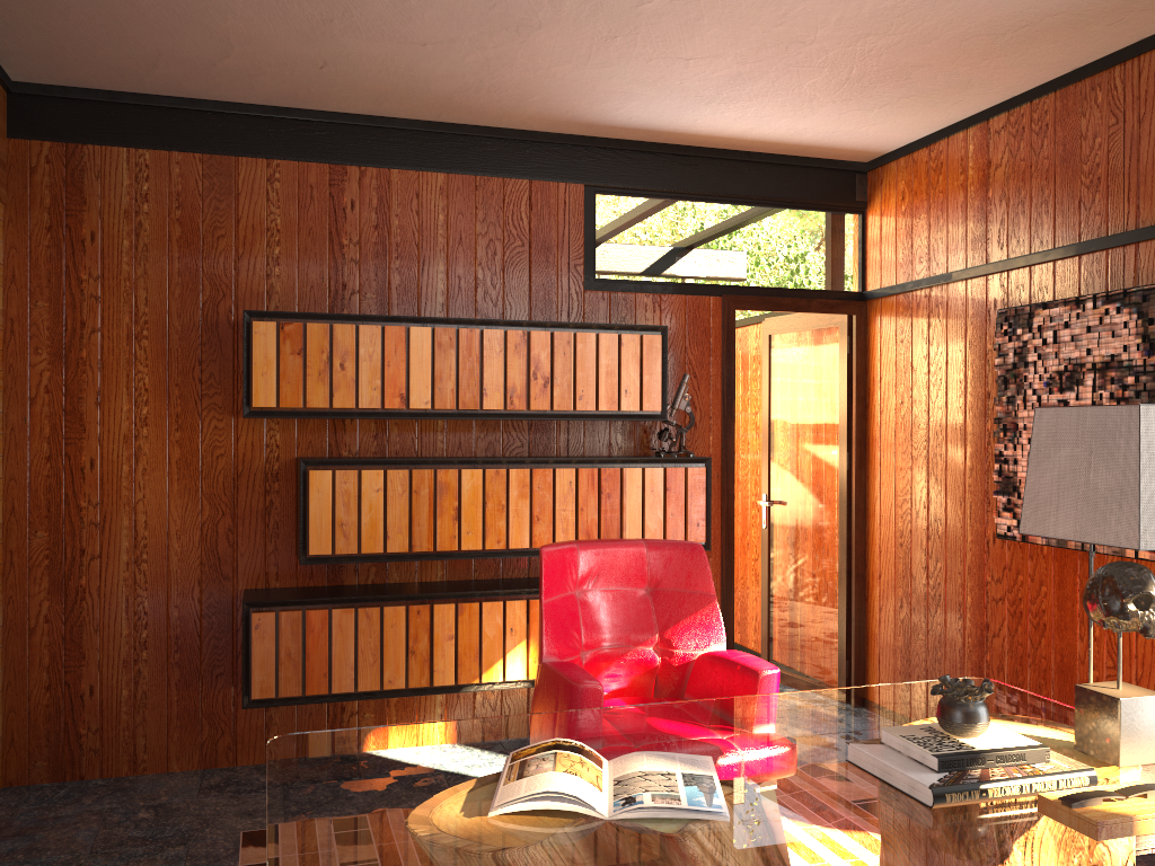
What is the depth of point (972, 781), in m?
1.957
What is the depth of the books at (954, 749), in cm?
199.4
